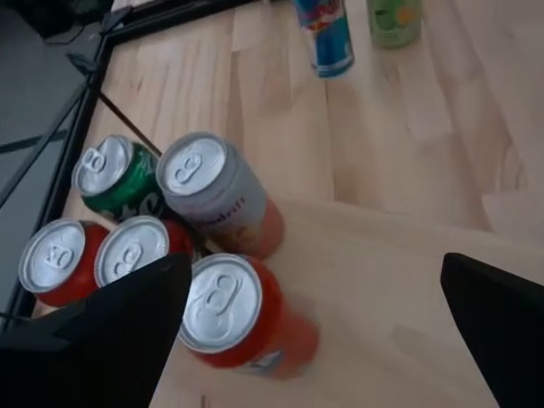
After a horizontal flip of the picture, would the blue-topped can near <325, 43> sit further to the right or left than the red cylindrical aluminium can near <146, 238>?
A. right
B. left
B

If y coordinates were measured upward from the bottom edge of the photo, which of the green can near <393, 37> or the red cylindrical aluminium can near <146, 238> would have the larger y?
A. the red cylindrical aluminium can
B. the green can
B

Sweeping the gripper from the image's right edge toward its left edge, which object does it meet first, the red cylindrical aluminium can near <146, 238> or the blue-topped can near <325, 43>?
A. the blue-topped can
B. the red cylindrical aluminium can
A

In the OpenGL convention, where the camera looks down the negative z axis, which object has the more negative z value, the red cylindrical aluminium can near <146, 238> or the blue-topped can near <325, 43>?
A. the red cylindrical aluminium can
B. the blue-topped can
B

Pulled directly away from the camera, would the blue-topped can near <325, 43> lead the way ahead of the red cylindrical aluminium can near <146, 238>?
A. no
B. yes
B

